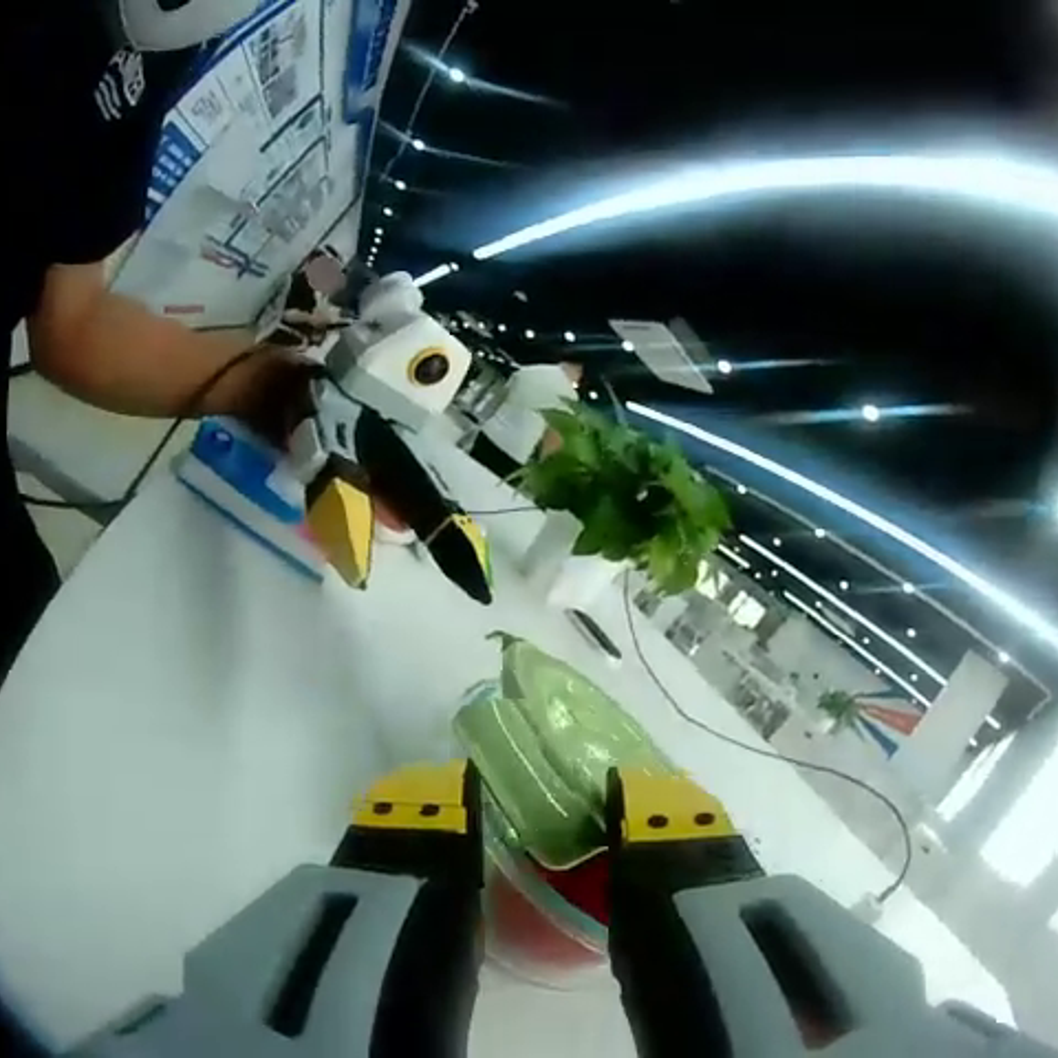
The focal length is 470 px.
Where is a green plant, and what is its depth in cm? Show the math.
Position in the image: (649, 512)
Endpoints: (541, 461), (719, 538)
Span in pixels = sqrt((719 - 541)^2 + (538 - 461)^2) = 194 px
Real span: about 28.5 cm
Distance from the camera = focal length * real span / span in pixels = 470 * 28.5 / 194 = 69.0 cm
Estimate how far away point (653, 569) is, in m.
0.614
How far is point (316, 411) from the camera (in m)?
0.214
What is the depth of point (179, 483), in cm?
23.5
